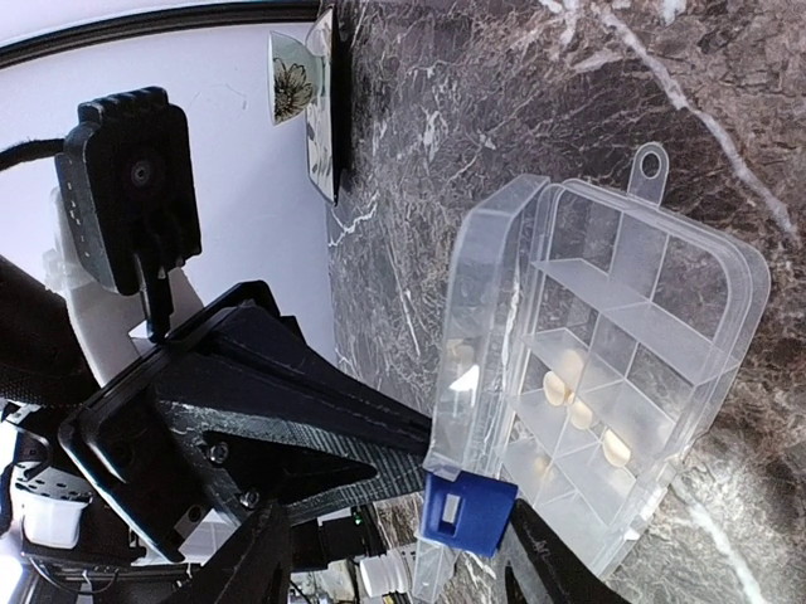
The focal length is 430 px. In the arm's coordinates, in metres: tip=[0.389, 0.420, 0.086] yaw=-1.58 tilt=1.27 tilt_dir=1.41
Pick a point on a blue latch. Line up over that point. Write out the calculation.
Blue latch: pixel (466, 510)
Going straight down, the gripper lands at: (616, 451)
Gap right in the picture ≈ 0.009 m (as if seen from straight overhead; perspective puts the point's pixel left of the landing spot)
Gap up in the picture ≈ 0.008 m (as if seen from straight overhead; perspective puts the point's pixel below the landing spot)
Picture right, in the arm's axes = (cos(yaw), sin(yaw)) = (cos(-1.58), sin(-1.58)) = (-0.009, -1.000)
Picture up, in the arm's axes = (-sin(yaw), cos(yaw)) = (1.000, -0.009)
Move = gap right * picture right + gap up * picture up = 0.009 * (-0.009, -1.000) + 0.008 * (1.000, -0.009) = (0.008, -0.009) m
New position = tip + move = (0.389, 0.420) + (0.008, -0.009) = (0.397, 0.411) m
Length of the move = sqrt(0.008^2 + (-0.009)^2) = 0.012 m
Already lined up (within 0.02 m)? 0.012 < 0.02, so yes
